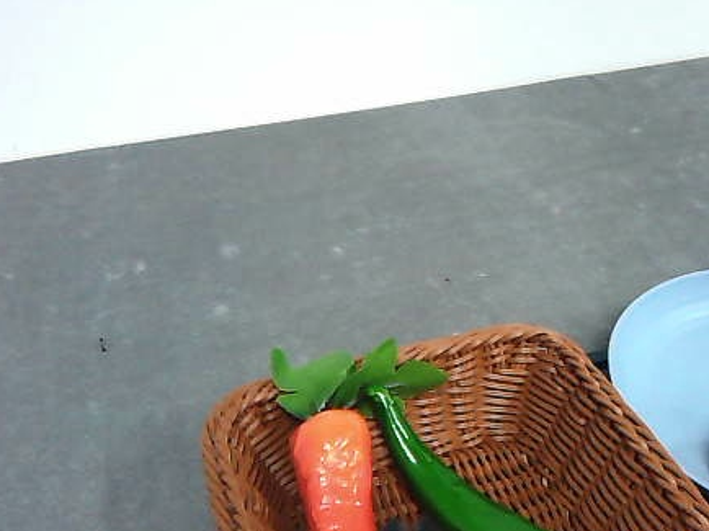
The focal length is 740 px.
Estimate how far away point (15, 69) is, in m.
0.63
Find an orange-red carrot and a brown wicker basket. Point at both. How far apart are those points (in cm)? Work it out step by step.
Orange-red carrot: pixel (330, 448), depth ~ 33.3 cm
Brown wicker basket: pixel (526, 417), depth ~ 40.7 cm
Difference across the image ~ 9.9 cm
Depth difference = 40.7 - 33.3 = 7.4 cm
Total distance = sqrt(difference across the image**2 + depth difference**2) = sqrt(9.9**2 + 7.4**2) = 12.4 cm
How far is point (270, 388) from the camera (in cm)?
36.7
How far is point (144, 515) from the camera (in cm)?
39.0
